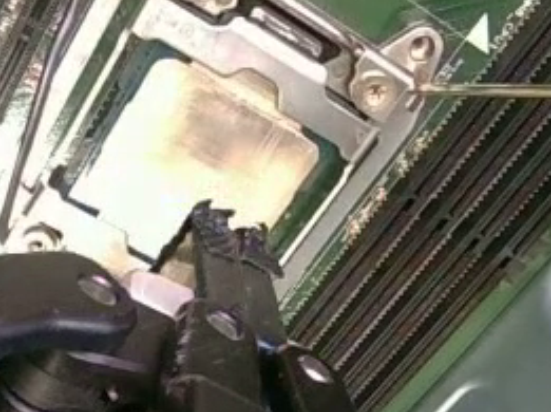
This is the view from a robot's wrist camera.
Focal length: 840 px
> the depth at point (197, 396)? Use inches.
3.7 in
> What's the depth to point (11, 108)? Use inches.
7.3 in
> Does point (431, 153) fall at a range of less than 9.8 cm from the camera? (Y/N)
N
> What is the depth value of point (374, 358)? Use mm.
225 mm
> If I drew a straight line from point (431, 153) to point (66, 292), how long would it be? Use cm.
11.7 cm
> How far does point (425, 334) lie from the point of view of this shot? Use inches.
8.8 in
